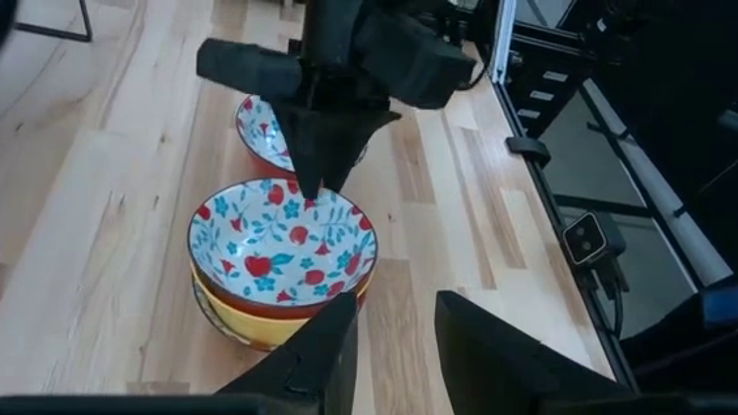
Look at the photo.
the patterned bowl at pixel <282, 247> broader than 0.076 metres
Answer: yep
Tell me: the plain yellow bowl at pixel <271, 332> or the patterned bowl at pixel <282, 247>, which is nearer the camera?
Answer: plain yellow bowl
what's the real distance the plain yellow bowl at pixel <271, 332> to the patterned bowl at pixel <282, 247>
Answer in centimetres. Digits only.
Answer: 8.7
